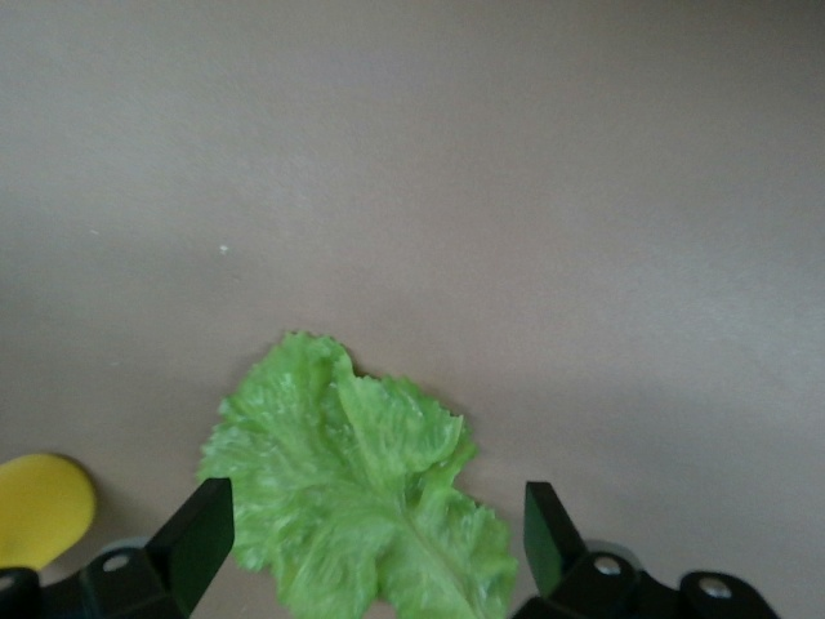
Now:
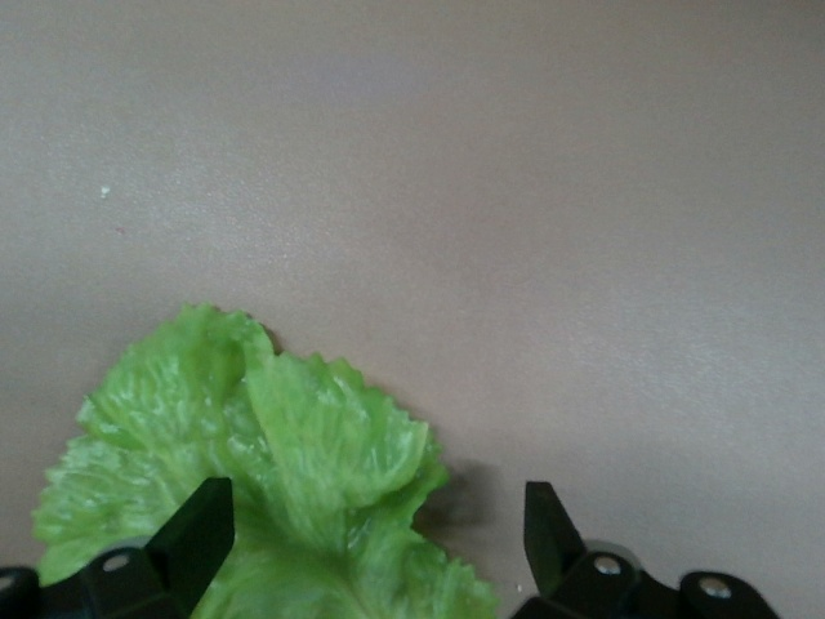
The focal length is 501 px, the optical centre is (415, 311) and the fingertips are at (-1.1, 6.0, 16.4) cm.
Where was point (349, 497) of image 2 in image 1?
[409, 466]
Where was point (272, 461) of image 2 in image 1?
[355, 440]
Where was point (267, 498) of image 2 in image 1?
[352, 465]
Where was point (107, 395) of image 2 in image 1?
[245, 400]
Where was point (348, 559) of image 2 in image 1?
[408, 504]
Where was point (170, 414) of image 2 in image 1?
[288, 413]
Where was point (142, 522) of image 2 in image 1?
[271, 481]
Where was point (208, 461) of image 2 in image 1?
[312, 442]
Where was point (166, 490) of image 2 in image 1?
[285, 460]
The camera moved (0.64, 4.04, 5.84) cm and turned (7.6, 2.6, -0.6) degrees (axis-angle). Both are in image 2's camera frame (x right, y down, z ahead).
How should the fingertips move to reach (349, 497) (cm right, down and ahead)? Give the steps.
Match in image 1: (409, 466)
Lens distortion: small
With the camera's turn undone = (409, 466) rotated by (-7.6, -2.6, 0.6) degrees = (383, 543)
Disparity in y = 543 - 497 = 46 px
Pixels from centre = 543 - 311 = 232 px
Depth = (focal length * move down - pixels from centre * move ahead) / disparity = (501 * 4.04 - 232 * 5.84) / 46 = (2024.04 - 1354.88) / 46 = 669.16 / 46 = 14.5 cm
Right of the camera = (x - centre x) * depth / focal length = (349 - 415) * 14.5 / 501 = -1.9 cm
Down from the camera = (y - centre y) * depth / focal length = (497 - 311) * 14.5 / 501 = 5.4 cm
From the fingertips = (right, down, depth) - fingertips = (-1.9, 5.4, 14.5) - (-1.1, 6.0, 16.4) = (-0.8, -0.6, -1.9) cm
Would the fingertips close on that exact spot? yes
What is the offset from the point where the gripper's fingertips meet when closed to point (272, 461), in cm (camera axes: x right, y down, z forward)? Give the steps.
Match in image 1: (355, 440)
Lens distortion: small
With the camera's turn undone = (355, 440) rotated by (-7.6, -2.6, 0.6) degrees = (327, 514)
Disparity in x = 327 - 272 = 55 px
Pixels from centre = 327 - 415 = -88 px
Depth = (focal length * move right - pixels from centre * move ahead) / disparity = (501 * 0.64 - (-88) * 5.84) / 55 = (320.64 - (-513.92)) / 55 = 834.56 / 55 = 15.2 cm
Right of the camera = (x - centre x) * depth / focal length = (272 - 415) * 15.2 / 501 = -4.3 cm
Down from the camera = (y - centre y) * depth / focal length = (461 - 311) * 15.2 / 501 = 4.6 cm
From the fingertips = (right, down, depth) - fingertips = (-4.3, 4.6, 15.2) - (-1.1, 6.0, 16.4) = (-3.2, -1.4, -1.2) cm
Would the fingertips close on that exact spot? maybe
